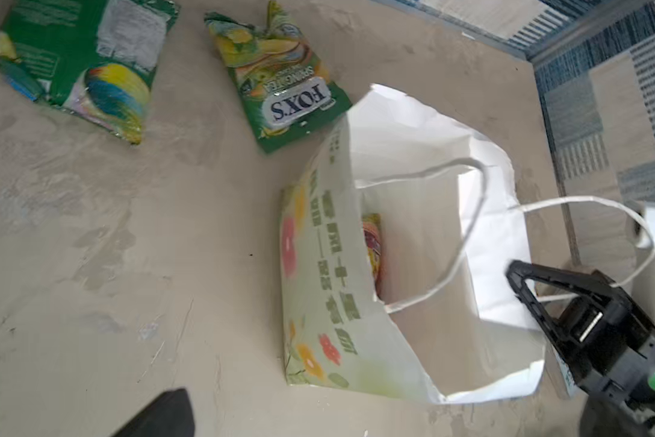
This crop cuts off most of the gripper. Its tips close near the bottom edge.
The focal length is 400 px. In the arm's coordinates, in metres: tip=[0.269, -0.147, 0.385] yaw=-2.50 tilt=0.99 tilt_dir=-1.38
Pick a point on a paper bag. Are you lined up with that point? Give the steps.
Paper bag: at (464, 355)
Going straight down, the gripper lands at: (157, 373)
Offset right in the picture ≈ 0.210 m
Offset up in the picture ≈ 0.013 m
Picture right, in the arm's axes = (cos(yaw), sin(yaw)) = (cos(-2.50), sin(-2.50)) = (-0.801, -0.598)
Picture up, in the arm's axes = (-sin(yaw), cos(yaw)) = (0.598, -0.801)
Move = offset right × picture right + offset up × picture up = 0.210 × (-0.801, -0.598) + 0.013 × (0.598, -0.801) = (-0.160, -0.136) m
Goal = tip + move = (0.269, -0.147) + (-0.160, -0.136) = (0.109, -0.283) m
Distance to move = √((-0.160)² + (-0.136)²) = 0.210 m
Lined up (within 0.02 m)? 0.210 ≥ 0.02, so no
